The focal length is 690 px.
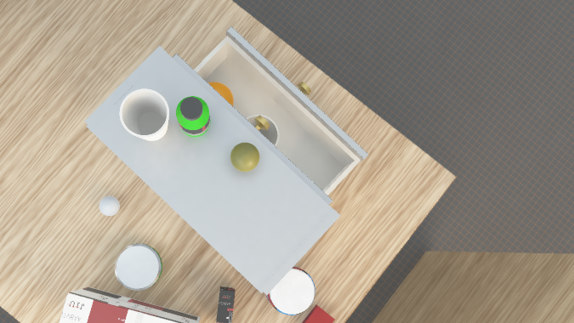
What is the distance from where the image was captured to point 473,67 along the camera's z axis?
2.347m

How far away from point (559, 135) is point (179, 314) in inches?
63.15

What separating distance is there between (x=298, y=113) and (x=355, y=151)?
0.131 metres

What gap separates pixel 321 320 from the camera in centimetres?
127.1

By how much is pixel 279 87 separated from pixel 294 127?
11.7cm

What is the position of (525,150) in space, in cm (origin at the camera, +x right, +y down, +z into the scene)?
(78.1, -3.5, 232.7)

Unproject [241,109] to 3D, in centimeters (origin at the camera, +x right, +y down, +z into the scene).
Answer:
(-8.6, -9.9, 131.8)

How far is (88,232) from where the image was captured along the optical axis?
1.282 metres

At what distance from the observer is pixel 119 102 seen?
1.020 m

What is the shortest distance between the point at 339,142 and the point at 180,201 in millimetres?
342

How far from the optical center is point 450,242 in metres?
2.268

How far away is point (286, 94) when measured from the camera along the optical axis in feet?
4.030

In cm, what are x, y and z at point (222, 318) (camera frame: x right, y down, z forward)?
(-11.2, 27.3, 119.9)

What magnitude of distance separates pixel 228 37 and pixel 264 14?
43.63 inches

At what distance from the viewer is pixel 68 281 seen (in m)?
1.268

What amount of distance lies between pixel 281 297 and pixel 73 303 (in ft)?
1.137

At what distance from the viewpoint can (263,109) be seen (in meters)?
1.322

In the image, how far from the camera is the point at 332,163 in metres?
1.321
